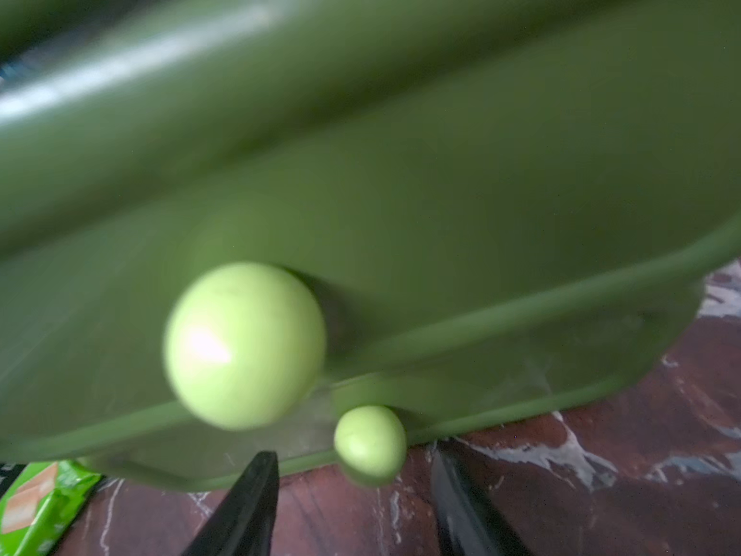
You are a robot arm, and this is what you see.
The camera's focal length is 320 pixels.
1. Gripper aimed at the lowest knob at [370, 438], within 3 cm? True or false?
True.
